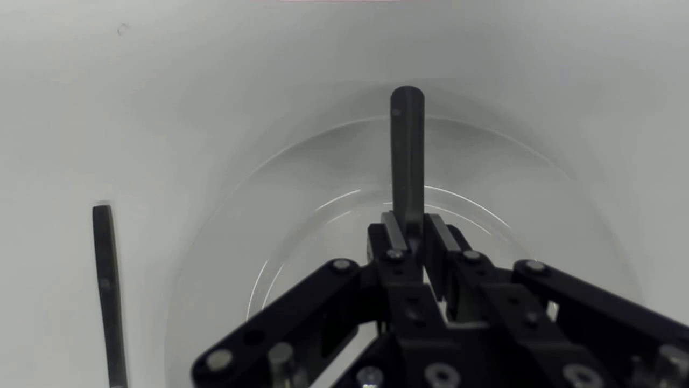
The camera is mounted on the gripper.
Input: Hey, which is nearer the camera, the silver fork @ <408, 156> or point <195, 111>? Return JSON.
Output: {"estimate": "silver fork @ <408, 156>"}
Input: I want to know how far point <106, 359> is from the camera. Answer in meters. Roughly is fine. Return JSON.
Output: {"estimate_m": 0.22}
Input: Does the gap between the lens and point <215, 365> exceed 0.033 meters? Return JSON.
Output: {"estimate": true}
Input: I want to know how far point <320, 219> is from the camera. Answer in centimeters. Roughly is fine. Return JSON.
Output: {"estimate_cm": 22}
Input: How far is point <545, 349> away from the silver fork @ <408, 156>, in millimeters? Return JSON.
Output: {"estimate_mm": 101}
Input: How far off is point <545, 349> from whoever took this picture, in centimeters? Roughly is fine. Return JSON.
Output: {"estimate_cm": 8}
